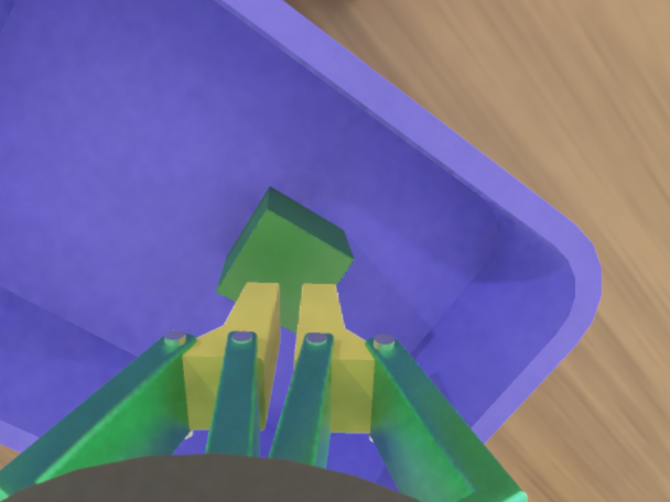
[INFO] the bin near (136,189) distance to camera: 187 mm
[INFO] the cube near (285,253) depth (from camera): 166 mm
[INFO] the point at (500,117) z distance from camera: 194 mm
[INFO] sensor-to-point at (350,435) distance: 227 mm
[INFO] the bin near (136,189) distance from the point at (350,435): 138 mm
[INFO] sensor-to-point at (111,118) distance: 178 mm
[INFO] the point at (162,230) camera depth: 193 mm
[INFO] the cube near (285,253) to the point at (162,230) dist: 58 mm
